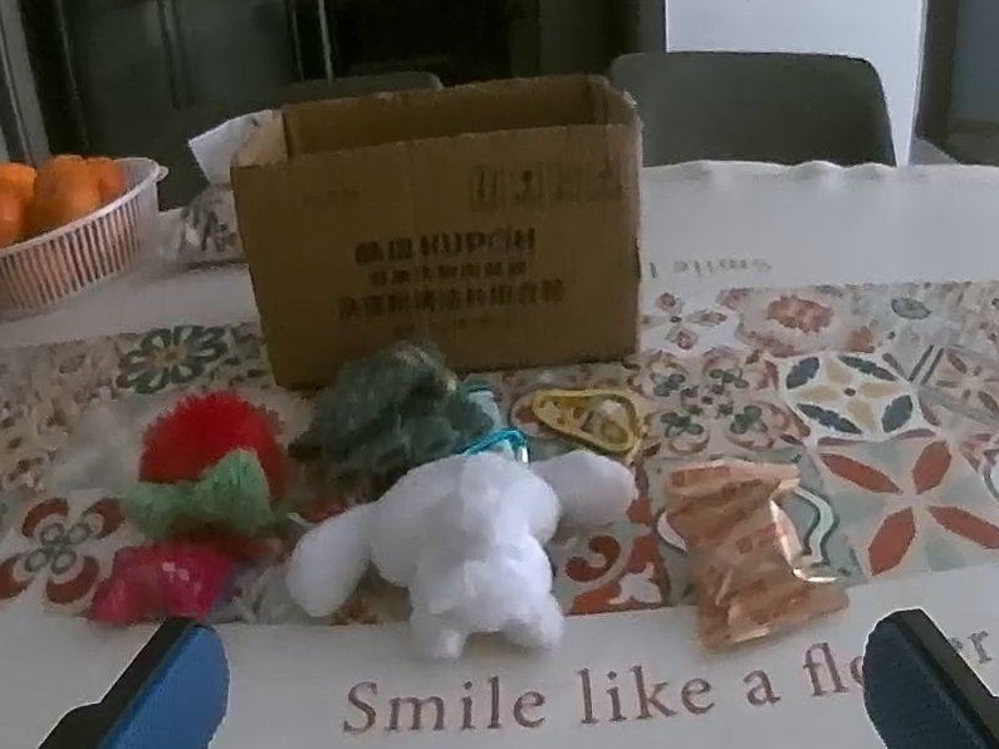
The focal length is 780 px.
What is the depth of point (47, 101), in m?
1.57
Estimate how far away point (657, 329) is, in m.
0.53
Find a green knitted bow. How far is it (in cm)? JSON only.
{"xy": [244, 497], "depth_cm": 34.4}
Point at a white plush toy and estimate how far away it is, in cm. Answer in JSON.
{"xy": [461, 548], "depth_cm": 29.3}
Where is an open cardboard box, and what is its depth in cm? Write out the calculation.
Pixel: (449, 234)
Edge pixels: (244, 253), (642, 211)
Apparent size = sqrt((642 - 244)^2 + (253 - 211)^2) = 400 px
Physical size: about 23.3 cm
Distance from the camera = focal length * physical size / apparent size = 780 * 23.3 / 400 = 45.4 cm
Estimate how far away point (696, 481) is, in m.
0.34
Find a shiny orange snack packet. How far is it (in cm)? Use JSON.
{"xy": [757, 561], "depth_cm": 31.0}
